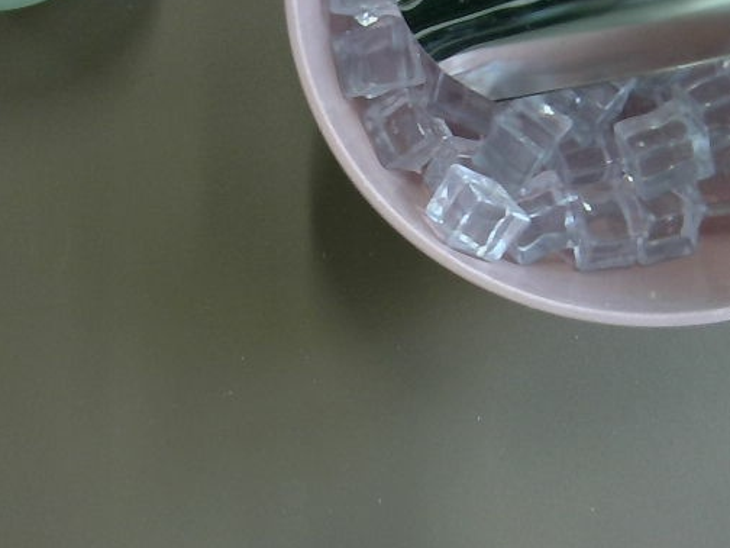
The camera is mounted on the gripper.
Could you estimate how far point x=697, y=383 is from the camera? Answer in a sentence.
The camera sees point x=697, y=383 at a depth of 27.8 centimetres.
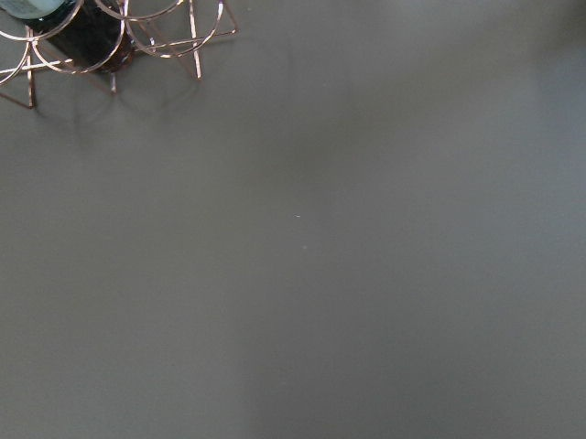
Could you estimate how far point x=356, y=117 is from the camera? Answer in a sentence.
The camera sees point x=356, y=117 at a depth of 39.0 centimetres.
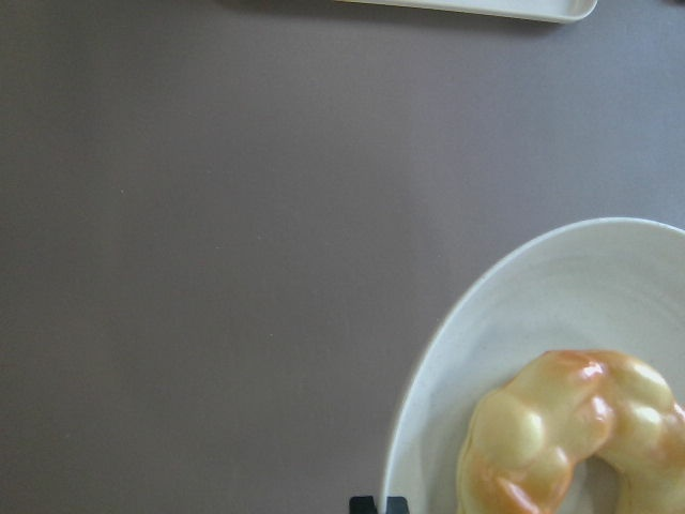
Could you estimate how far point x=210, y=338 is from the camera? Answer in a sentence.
The camera sees point x=210, y=338 at a depth of 28.5 centimetres.
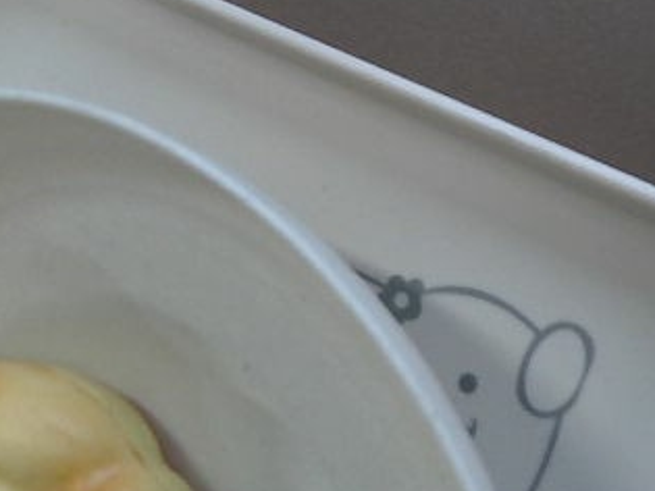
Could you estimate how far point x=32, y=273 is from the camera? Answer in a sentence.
The camera sees point x=32, y=273 at a depth of 19.6 centimetres.
